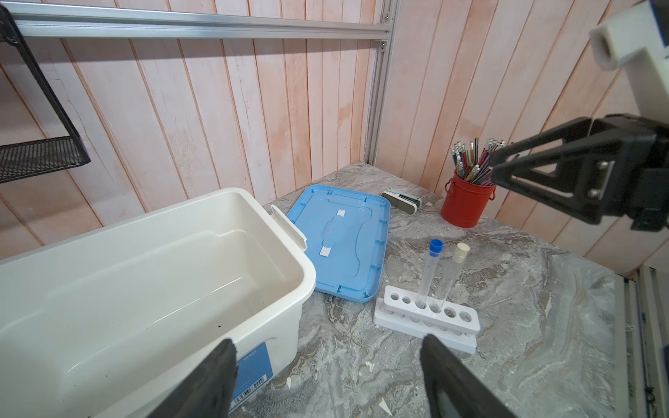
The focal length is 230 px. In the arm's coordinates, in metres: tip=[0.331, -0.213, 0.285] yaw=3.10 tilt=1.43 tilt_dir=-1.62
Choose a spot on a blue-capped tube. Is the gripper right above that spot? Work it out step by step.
Blue-capped tube: pixel (436, 246)
Spot straight below the gripper: below the picture
Offset right in the picture ~ 0.144 m
Offset up in the picture ~ 0.176 m
Picture right, in the arm's axes = (cos(yaw), sin(yaw)) = (cos(3.10), sin(3.10)) = (-0.999, 0.042)
Picture up, in the arm's axes = (-sin(yaw), cos(yaw)) = (-0.042, -0.999)
Move = offset right * picture right + offset up * picture up = 0.144 * (-0.999, 0.042) + 0.176 * (-0.042, -0.999) = (-0.151, -0.170) m
Goal = tip + move = (0.331, -0.213) + (-0.151, -0.170) = (0.180, -0.383) m
Length of the move = sqrt((-0.151)**2 + (-0.170)**2) = 0.227 m
Lined up (within 0.02 m)? 0.227 >= 0.02, so no
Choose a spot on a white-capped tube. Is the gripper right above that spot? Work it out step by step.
White-capped tube: pixel (462, 252)
Spot straight below the gripper: below the picture
Offset right in the picture ~ 0.177 m
Offset up in the picture ~ 0.171 m
Picture right, in the arm's axes = (cos(yaw), sin(yaw)) = (cos(3.10), sin(3.10)) = (-0.999, 0.042)
Picture up, in the arm's axes = (-sin(yaw), cos(yaw)) = (-0.042, -0.999)
Move = offset right * picture right + offset up * picture up = 0.177 * (-0.999, 0.042) + 0.171 * (-0.042, -0.999) = (-0.184, -0.163) m
Goal = tip + move = (0.331, -0.213) + (-0.184, -0.163) = (0.147, -0.376) m
Length of the move = sqrt((-0.184)**2 + (-0.163)**2) = 0.246 m
Lined up (within 0.02 m)? 0.246 >= 0.02, so no
